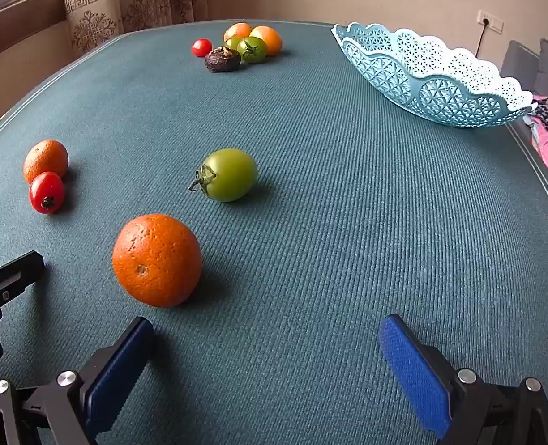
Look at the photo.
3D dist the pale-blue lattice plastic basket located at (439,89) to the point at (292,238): 0.145 meters
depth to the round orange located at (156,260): 0.093 meters
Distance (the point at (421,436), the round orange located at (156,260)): 0.129 meters
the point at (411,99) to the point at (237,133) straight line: 0.138 meters
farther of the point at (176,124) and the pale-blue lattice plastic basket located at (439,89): The point at (176,124)
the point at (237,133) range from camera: 0.188 meters
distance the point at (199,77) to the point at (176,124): 0.097 meters
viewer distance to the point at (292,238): 0.135 meters
